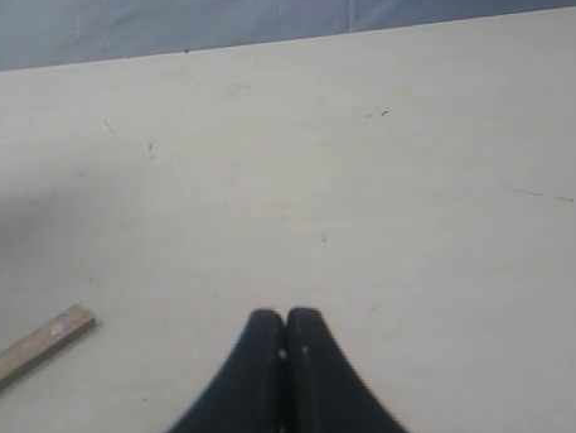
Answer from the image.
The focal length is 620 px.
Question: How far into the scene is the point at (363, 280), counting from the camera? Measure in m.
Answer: around 0.375 meters

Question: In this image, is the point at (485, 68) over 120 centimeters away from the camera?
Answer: no

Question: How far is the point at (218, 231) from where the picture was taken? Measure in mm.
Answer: around 422 millimeters

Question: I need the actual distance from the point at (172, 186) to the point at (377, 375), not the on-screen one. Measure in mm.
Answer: around 223 millimeters

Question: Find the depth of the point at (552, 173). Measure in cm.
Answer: around 44.6 centimeters

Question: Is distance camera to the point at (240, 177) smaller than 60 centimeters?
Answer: yes

